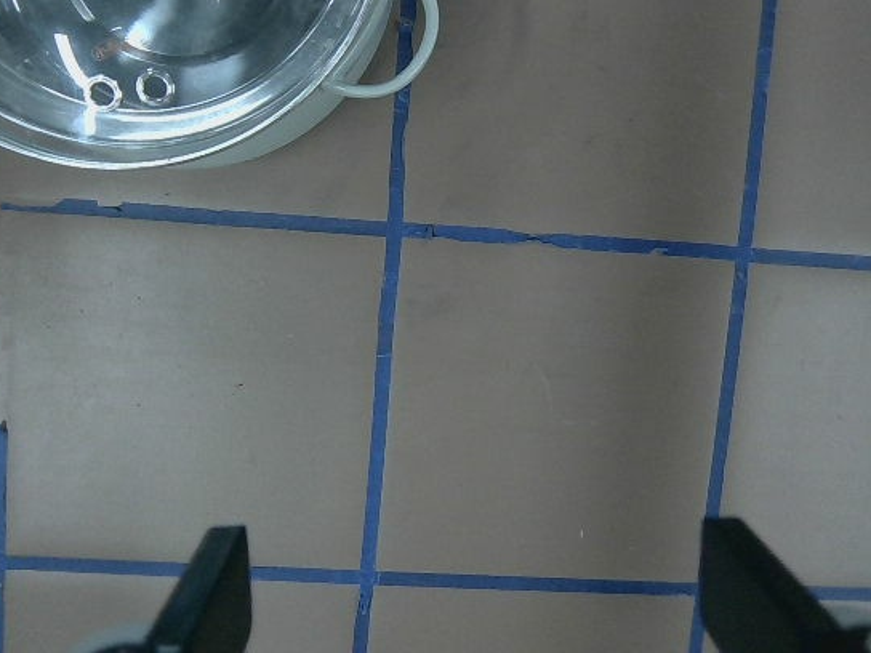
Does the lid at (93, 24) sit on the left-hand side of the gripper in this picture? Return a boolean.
true
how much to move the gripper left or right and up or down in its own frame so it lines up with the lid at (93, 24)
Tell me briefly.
Move the gripper 19.5 centimeters left and 16.6 centimeters up.
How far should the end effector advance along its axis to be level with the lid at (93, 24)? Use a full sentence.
Along where the gripper points, the separation between its tips and the lid at (93, 24) is 28.1 centimeters.
